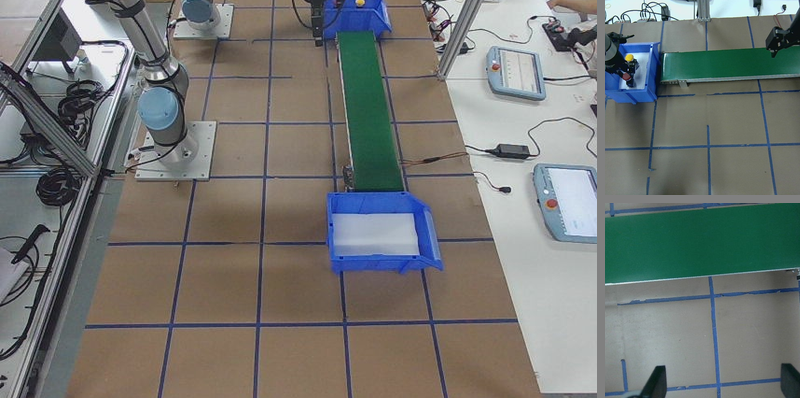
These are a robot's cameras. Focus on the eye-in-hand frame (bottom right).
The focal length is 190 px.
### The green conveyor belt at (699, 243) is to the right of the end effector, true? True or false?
False

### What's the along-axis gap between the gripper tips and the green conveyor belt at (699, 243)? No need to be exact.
Something like 29 centimeters.

